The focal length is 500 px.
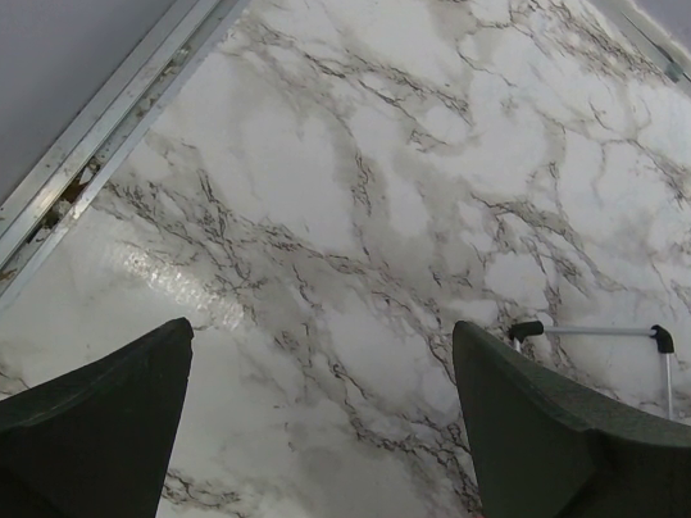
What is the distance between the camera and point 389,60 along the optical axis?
357 millimetres

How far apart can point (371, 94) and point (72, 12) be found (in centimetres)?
18.4

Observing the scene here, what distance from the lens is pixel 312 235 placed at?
12.75 inches

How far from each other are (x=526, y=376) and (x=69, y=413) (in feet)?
0.274

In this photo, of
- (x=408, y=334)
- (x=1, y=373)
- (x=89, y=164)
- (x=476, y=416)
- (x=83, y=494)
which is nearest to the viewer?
(x=83, y=494)

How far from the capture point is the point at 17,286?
27.0 cm

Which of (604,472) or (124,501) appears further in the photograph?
(124,501)

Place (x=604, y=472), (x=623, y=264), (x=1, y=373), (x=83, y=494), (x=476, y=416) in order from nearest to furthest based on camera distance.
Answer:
(x=604, y=472) < (x=83, y=494) < (x=476, y=416) < (x=1, y=373) < (x=623, y=264)

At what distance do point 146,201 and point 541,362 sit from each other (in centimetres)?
29.5

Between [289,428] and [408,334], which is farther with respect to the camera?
[408,334]

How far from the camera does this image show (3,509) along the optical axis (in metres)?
0.066

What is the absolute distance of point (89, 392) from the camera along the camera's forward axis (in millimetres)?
90

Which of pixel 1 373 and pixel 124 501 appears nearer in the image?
pixel 124 501

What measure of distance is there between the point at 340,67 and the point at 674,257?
32.6cm

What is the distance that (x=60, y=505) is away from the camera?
7.9cm

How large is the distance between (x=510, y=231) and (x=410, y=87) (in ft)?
0.421

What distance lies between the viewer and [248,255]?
0.309 metres

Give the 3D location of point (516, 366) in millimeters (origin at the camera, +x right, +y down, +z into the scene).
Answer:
(36, 23, 105)

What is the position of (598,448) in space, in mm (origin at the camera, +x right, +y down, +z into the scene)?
(33, 25, 64)

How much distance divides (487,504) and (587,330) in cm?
31.6

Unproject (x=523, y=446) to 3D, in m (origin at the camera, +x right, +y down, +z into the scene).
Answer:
(0.033, 0.034, 0.091)

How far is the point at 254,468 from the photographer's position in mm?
296

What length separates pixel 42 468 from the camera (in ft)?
0.244
